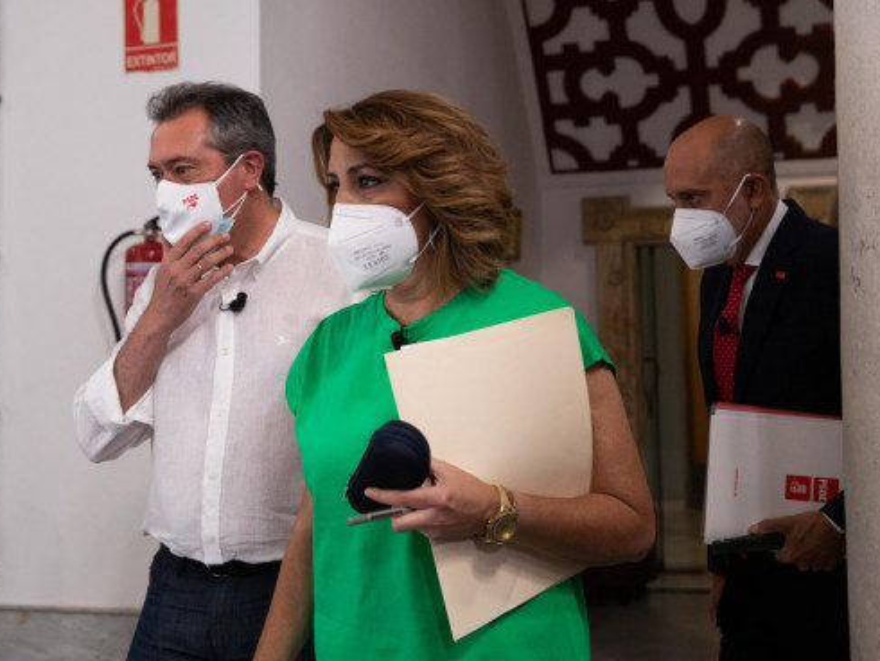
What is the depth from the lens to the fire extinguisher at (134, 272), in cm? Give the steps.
Edge pixels: (156, 217), (117, 342)
Real size across the view ~ 36.5 cm
Size in the image = sqrt((156 - 117)**2 + (342 - 217)**2) = 131 px
Focal length ~ 1110 px
Distance = focal length * real size / size in the image = 1110 * 36.5 / 131 = 309.3 cm
